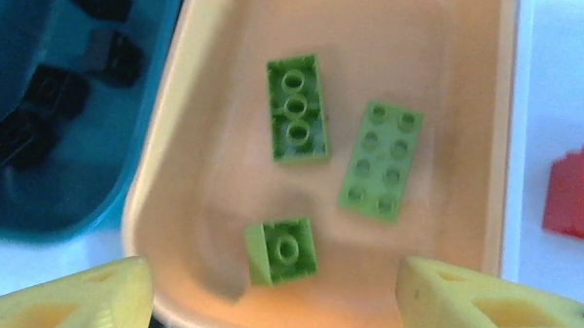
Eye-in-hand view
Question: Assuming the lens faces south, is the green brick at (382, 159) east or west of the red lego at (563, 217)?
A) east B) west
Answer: A)

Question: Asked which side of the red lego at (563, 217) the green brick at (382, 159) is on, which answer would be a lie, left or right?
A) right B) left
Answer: A)

